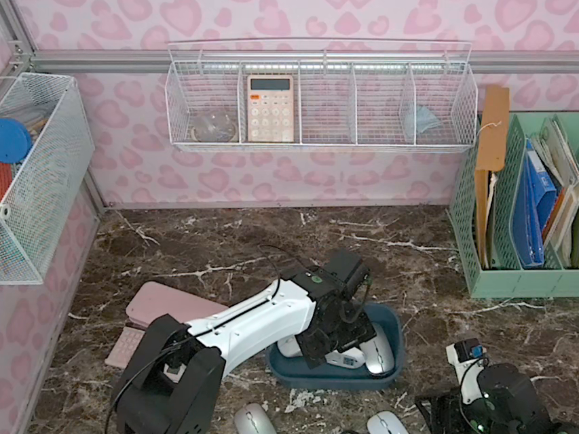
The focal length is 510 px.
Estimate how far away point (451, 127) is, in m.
1.03
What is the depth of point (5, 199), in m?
0.71
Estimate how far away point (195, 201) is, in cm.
126.8
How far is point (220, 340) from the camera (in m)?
0.54
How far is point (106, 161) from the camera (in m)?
1.17
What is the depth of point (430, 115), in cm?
103.4
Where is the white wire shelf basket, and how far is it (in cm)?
(255, 95), 96.2 cm
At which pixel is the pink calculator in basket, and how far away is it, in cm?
(271, 109), 96.1 cm
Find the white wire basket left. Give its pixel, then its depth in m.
(15, 240), 0.740 m
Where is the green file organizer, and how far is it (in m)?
(547, 205), 0.966 m
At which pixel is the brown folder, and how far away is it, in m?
(492, 156), 0.835 m
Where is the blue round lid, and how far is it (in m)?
(7, 140), 0.762 m
